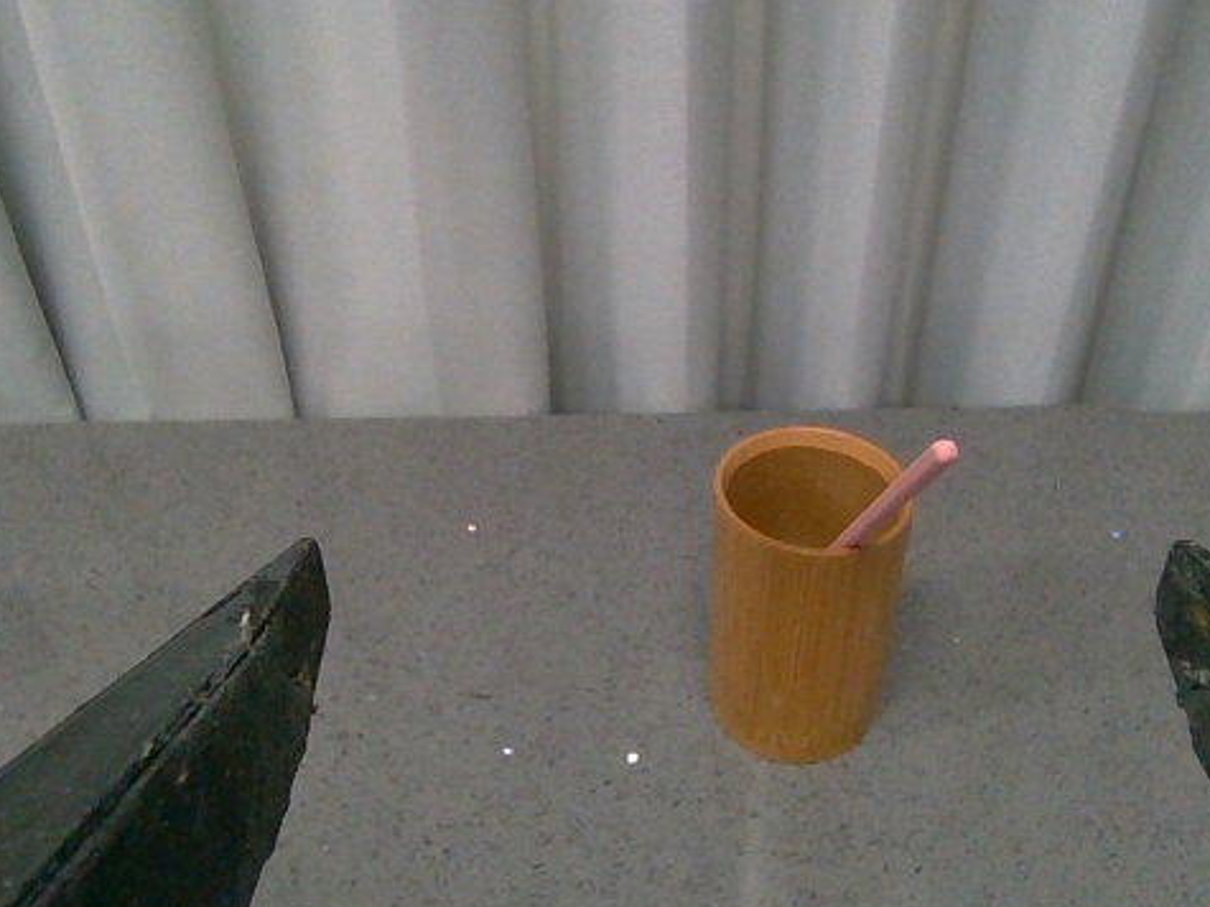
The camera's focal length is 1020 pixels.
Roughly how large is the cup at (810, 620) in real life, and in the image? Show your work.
True size: about 14.6 cm
Opposite edges: (805, 761), (817, 430)
Size in pixels = sqrt((817 - 805)^2 + (761 - 430)^2) = 331 px
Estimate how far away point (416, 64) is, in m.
0.546
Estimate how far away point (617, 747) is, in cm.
45.6
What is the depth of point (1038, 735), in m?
0.462
